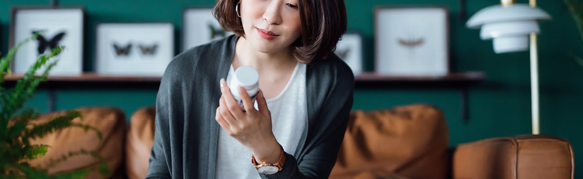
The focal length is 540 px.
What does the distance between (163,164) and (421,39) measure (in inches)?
67.7

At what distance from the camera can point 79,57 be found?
2510 millimetres

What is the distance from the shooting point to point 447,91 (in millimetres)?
2672

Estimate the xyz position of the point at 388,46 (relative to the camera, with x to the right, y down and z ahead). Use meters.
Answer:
(0.47, -0.21, 2.59)

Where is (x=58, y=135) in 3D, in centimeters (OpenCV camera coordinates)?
(-82, 16, 188)

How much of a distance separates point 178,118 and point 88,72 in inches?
63.3

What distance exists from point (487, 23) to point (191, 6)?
135 cm

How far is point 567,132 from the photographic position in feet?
8.89

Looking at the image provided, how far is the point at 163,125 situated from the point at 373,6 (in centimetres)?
170

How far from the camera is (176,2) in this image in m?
2.61

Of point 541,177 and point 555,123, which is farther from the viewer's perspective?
point 555,123

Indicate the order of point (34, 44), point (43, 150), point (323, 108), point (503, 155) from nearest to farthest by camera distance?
point (43, 150)
point (323, 108)
point (503, 155)
point (34, 44)

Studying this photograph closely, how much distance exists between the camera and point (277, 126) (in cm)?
124

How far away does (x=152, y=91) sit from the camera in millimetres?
2635

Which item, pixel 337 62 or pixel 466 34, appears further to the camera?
pixel 466 34

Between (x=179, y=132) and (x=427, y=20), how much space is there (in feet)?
5.74

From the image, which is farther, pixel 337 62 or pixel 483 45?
pixel 483 45

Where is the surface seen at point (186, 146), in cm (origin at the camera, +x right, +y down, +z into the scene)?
(-23, 12, 115)

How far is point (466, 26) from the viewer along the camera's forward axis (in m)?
2.65

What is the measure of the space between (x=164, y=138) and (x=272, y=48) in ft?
1.06

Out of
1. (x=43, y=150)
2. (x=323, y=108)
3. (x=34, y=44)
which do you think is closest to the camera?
(x=43, y=150)

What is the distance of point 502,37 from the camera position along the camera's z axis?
229cm

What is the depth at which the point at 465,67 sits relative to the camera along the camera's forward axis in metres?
2.66
